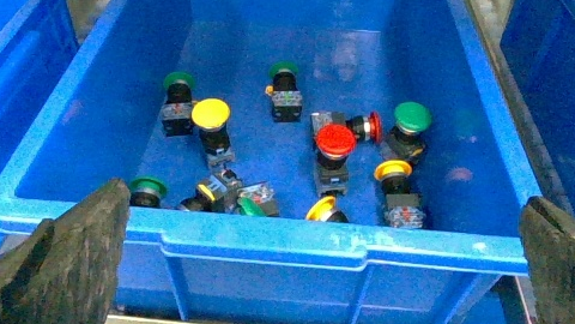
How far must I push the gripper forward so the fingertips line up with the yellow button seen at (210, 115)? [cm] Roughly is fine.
about 36 cm
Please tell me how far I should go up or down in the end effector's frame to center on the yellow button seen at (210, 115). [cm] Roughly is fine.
down 21 cm
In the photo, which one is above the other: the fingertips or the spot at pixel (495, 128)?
the spot at pixel (495, 128)
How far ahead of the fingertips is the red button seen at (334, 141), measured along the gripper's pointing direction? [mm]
about 316 mm
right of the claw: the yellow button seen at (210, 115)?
nope
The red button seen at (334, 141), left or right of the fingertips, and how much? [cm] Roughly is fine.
right 5 cm
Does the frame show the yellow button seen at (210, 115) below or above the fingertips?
above
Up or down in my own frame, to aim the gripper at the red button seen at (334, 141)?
down
